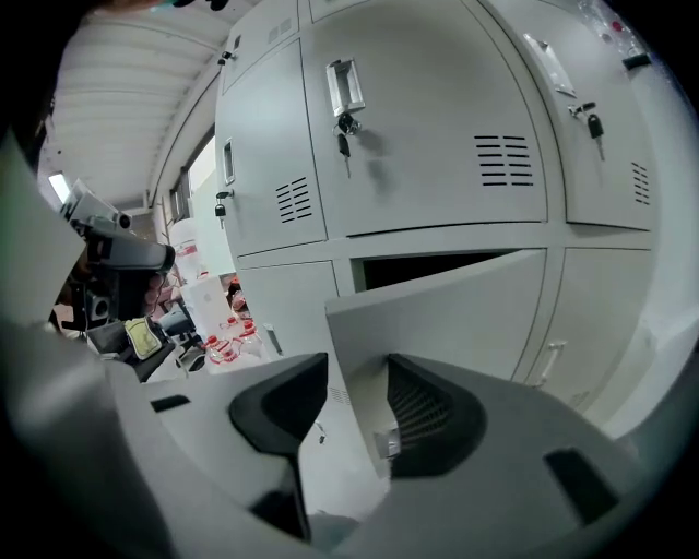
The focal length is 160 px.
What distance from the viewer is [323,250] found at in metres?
0.249

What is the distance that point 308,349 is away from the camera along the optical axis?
0.346m

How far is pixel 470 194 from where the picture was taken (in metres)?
0.151

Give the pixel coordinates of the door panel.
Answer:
[437,301]

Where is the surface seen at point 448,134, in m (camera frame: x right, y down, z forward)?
(0.108, -0.159, 0.136)

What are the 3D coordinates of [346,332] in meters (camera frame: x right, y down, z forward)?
(-0.003, 0.033, 0.095)

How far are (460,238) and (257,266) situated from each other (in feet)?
1.200

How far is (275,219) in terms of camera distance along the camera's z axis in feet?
0.878

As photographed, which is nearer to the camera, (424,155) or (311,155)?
(424,155)

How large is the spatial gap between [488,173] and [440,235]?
92mm

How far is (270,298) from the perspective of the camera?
1.120 ft

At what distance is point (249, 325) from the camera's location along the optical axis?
974 mm

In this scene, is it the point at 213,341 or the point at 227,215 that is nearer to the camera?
the point at 227,215

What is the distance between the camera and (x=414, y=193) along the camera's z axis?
6.90 inches

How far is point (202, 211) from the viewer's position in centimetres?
128.9

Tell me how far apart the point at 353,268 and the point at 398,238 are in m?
0.078

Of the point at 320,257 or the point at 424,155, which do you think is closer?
the point at 424,155

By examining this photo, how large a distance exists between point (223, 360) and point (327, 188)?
979mm
